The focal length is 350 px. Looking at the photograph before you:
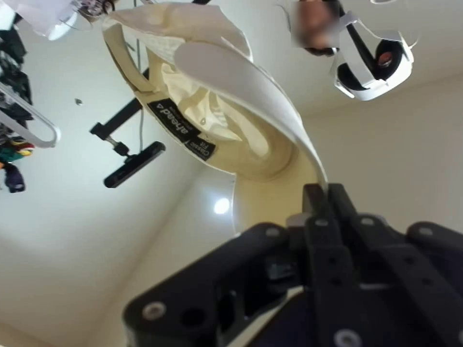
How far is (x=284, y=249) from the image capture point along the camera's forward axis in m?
0.12

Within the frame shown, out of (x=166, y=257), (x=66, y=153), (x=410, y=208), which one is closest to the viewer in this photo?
(x=410, y=208)

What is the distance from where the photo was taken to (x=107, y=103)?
340.0 cm

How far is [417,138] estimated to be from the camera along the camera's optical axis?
262.6 centimetres

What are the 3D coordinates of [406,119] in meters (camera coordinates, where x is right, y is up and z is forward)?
(1.420, 0.439, 2.774)

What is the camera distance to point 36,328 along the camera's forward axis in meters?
3.45

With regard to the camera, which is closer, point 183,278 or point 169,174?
point 183,278

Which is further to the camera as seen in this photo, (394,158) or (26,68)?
(26,68)

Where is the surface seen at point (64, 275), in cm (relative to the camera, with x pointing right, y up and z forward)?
(-157.7, -97.0, 350.8)

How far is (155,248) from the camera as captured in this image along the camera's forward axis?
3869 millimetres

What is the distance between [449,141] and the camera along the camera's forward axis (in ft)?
8.02

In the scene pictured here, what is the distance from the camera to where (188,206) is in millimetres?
3829

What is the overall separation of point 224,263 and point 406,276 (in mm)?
50

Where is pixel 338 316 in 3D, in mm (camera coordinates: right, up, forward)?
(23, -30, 73)

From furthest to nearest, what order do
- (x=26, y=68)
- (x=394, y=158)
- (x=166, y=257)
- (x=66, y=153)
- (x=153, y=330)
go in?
(x=166, y=257)
(x=66, y=153)
(x=26, y=68)
(x=394, y=158)
(x=153, y=330)

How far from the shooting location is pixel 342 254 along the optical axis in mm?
99

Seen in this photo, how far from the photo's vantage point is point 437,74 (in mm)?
2660

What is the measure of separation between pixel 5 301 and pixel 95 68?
87.25 inches

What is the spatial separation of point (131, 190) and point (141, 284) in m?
0.98

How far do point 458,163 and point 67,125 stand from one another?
3179mm

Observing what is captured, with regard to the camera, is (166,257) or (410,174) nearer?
(410,174)

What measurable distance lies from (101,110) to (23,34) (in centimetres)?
80.8

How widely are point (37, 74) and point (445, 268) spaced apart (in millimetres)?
3552
